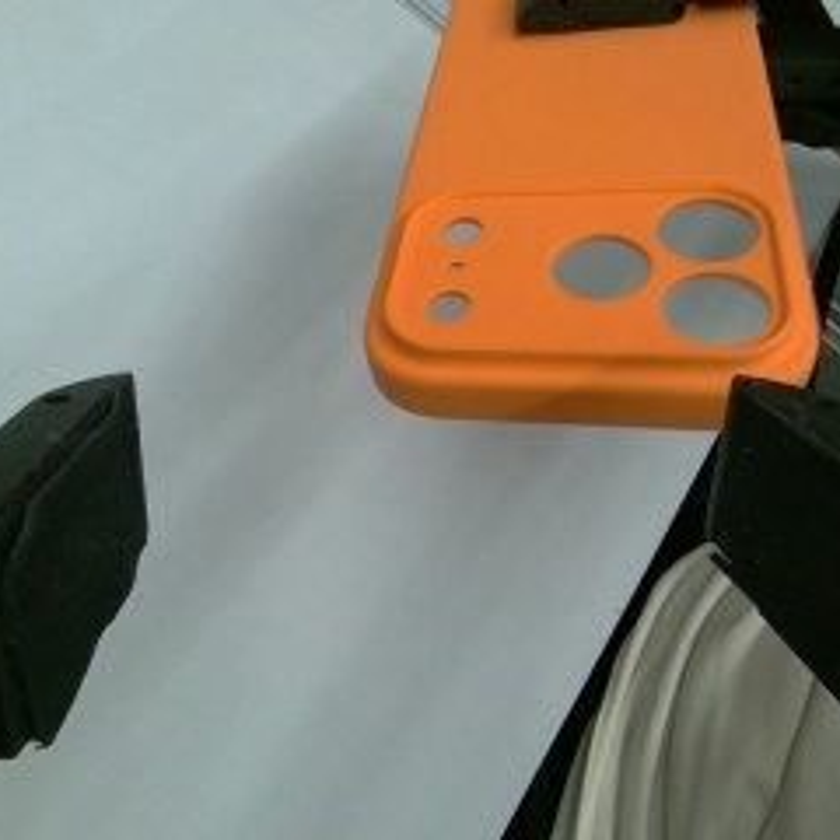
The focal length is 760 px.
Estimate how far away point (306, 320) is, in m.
0.260
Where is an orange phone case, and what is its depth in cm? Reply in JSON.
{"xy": [596, 145], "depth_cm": 15.3}
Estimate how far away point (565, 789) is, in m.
0.285
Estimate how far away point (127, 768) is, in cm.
20.1
